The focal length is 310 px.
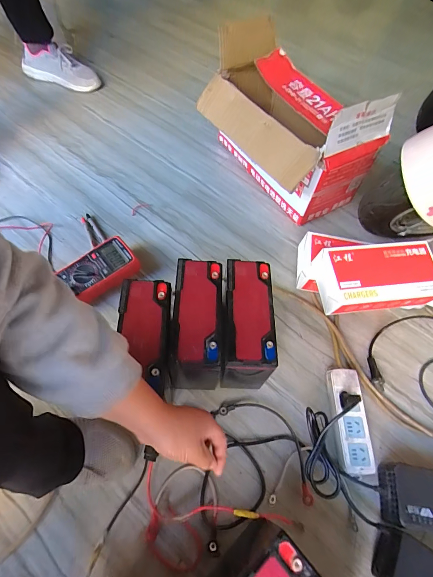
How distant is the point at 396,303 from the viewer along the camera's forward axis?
1.946 ft

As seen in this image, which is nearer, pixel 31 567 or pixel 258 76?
pixel 31 567

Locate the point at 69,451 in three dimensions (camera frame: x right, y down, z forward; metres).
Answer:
(-0.218, 0.242, 0.468)

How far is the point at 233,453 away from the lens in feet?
1.744

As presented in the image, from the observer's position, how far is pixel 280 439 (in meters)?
0.544

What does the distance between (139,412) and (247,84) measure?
83.9 centimetres

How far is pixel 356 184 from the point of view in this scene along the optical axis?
30.40 inches

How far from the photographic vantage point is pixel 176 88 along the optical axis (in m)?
1.029

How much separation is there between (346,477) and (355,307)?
28.2cm

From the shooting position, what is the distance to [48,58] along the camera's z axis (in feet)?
2.976

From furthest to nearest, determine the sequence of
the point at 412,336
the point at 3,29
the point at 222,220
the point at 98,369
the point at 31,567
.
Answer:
the point at 3,29, the point at 222,220, the point at 412,336, the point at 31,567, the point at 98,369

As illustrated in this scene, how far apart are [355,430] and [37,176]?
914 millimetres

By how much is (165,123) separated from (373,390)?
0.871 metres

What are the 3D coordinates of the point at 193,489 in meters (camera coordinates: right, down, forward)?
(-0.037, 0.322, 0.504)

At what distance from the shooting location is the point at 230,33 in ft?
2.600

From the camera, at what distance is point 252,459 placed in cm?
53.3

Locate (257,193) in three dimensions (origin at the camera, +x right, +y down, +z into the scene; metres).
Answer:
(0.108, -0.250, 0.832)

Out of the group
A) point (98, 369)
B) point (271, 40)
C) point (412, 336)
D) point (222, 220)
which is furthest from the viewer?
point (271, 40)

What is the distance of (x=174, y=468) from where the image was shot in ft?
1.674

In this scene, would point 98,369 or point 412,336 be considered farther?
point 412,336

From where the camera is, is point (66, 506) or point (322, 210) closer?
point (66, 506)

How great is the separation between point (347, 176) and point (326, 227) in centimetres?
13.7

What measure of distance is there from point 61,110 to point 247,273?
0.823 m
